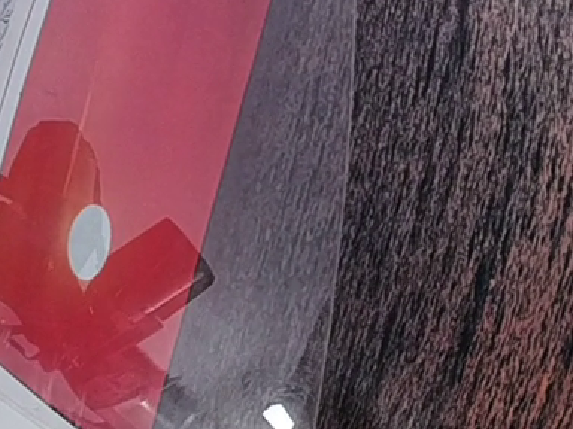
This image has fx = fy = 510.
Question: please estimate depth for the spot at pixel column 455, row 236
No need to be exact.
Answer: 4 in

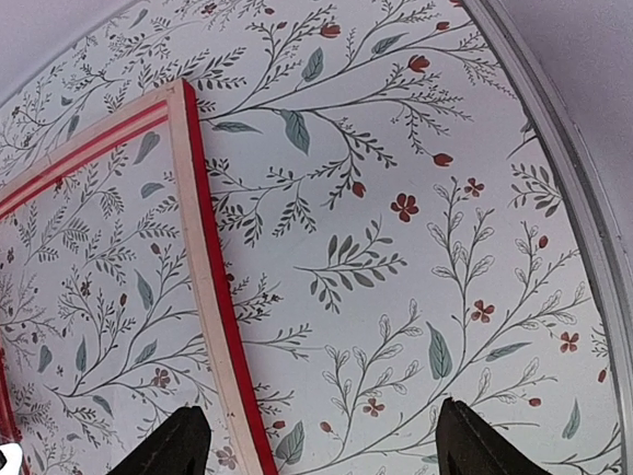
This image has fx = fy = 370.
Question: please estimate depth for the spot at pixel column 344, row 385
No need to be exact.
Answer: 8 in

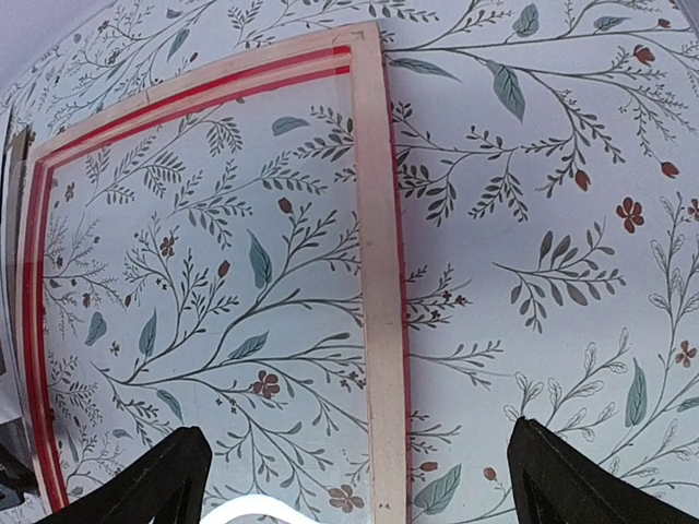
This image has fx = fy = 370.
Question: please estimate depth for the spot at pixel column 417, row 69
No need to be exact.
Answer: 7 in

